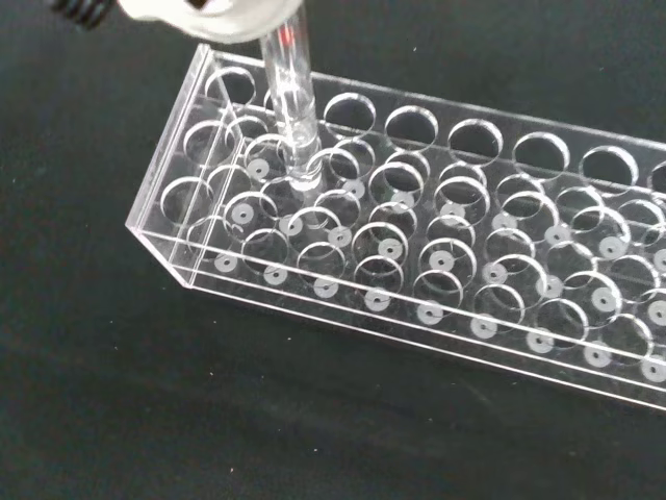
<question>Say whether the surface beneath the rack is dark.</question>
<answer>Yes, the surface is dark.</answer>
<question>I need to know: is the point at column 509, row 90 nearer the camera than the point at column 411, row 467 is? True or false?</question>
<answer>false</answer>
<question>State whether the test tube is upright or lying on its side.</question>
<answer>Upright</answer>
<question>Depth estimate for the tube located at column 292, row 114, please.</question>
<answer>23.3 cm</answer>
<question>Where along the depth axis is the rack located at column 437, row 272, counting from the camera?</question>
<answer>28.2 cm</answer>
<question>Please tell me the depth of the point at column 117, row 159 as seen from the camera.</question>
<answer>31.7 cm</answer>
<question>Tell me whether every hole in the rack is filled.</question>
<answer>No, most of the holes are empty.</answer>
